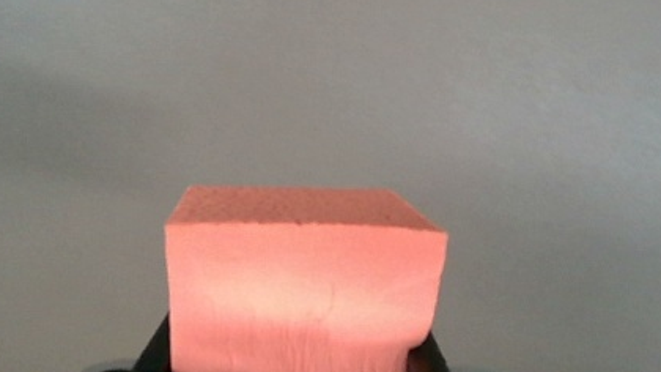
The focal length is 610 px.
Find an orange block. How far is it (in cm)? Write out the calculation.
Pixel: (306, 290)
Edges: (172, 342), (419, 342)
Apparent size = 419 - 172 = 247 px
Real size: about 5.2 cm
Depth = focal length * real size / apparent size = 610 * 5.2 / 247 = 12.8 cm
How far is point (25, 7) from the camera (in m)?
0.44
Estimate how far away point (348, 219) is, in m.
0.14
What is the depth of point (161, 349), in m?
0.13
